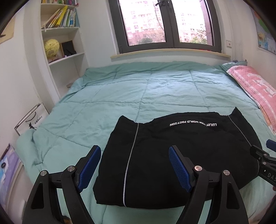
the bed seen at [120, 96] or the point at [93, 121] farther away = the bed seen at [120, 96]
farther target (the point at [160, 140], the point at [84, 112]) = the point at [84, 112]
the point at [145, 35] or the point at [184, 191] farther away = the point at [145, 35]
measured depth of the point at [96, 104] = 0.68m
Distance (the point at [164, 60], the bed seen at [120, 96]) = 0.70m
